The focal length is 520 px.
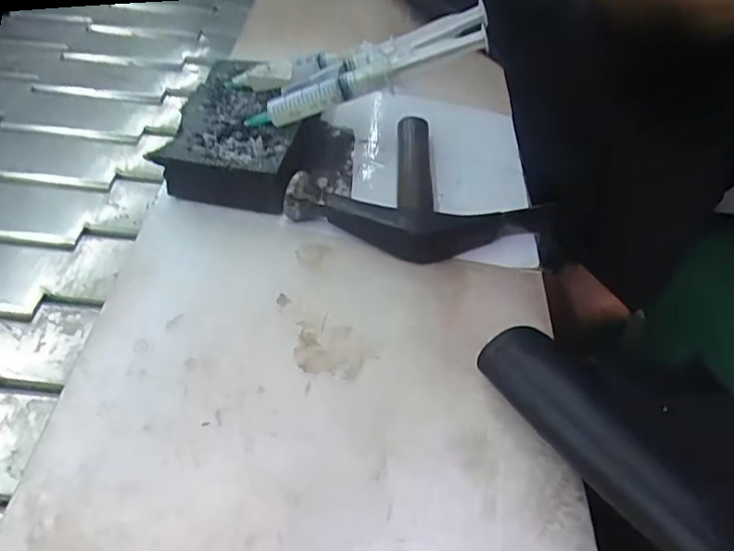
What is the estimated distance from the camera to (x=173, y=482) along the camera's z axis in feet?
0.75

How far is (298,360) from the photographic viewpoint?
0.27 m

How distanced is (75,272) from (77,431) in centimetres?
15.9

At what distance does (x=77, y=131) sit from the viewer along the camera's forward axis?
0.48 m

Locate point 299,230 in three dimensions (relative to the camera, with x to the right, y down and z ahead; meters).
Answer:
(-0.042, -0.028, 0.329)

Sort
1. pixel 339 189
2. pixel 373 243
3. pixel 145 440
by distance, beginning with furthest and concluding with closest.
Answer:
pixel 339 189 > pixel 373 243 > pixel 145 440

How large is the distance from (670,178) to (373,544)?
0.70 metres

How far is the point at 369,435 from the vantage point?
248 millimetres

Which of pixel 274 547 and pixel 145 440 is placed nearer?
pixel 274 547

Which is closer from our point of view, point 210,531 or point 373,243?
point 210,531

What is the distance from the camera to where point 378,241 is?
319 mm

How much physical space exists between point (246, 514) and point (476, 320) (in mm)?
154

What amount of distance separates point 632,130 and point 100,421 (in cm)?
60.9

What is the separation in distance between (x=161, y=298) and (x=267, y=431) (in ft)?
0.33

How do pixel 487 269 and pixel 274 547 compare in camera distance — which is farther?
pixel 487 269

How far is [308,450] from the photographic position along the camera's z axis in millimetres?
242

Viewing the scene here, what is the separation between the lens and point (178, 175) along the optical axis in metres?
0.33

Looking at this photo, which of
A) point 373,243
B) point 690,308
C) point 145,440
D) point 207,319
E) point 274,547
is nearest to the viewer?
point 274,547

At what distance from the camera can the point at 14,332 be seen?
33.1 cm

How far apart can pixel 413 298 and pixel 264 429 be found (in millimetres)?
111

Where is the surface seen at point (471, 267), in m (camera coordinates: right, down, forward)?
(0.064, -0.005, 0.322)

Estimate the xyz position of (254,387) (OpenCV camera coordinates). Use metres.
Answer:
(-0.056, 0.056, 0.261)

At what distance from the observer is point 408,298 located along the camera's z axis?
30.1 centimetres
